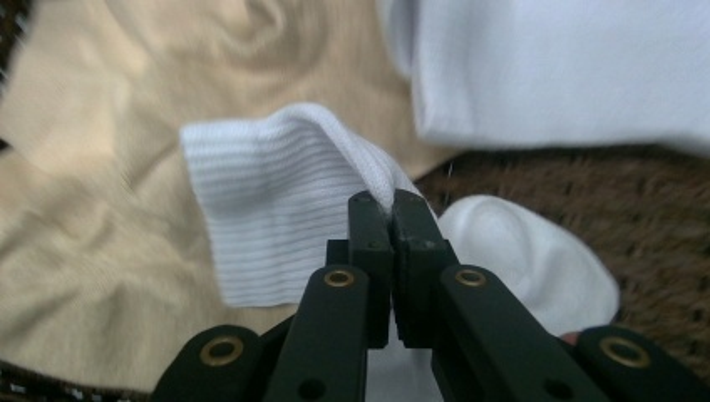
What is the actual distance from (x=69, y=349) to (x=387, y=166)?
0.128 metres

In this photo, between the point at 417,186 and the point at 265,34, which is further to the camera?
the point at 417,186

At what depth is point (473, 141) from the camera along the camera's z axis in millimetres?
114

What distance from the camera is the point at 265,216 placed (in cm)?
10.5

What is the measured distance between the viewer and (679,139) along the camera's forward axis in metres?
0.114

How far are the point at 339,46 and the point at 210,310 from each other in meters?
0.104

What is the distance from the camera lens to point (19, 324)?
122 millimetres

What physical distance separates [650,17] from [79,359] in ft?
0.740

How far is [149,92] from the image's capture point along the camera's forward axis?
0.113 metres

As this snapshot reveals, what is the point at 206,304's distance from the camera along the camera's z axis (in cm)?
13.0

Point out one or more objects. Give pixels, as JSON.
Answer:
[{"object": "white sock", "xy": [277, 178]}]

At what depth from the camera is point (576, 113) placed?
0.120 m

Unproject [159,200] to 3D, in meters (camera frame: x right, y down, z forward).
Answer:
(-0.059, 0.000, 0.110)

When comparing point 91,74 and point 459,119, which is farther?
point 91,74

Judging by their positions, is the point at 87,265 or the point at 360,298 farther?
the point at 87,265

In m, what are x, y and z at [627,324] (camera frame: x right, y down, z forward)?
(0.099, 0.045, 0.131)

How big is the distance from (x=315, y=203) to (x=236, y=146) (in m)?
0.029

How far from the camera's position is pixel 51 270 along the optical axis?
0.417 ft
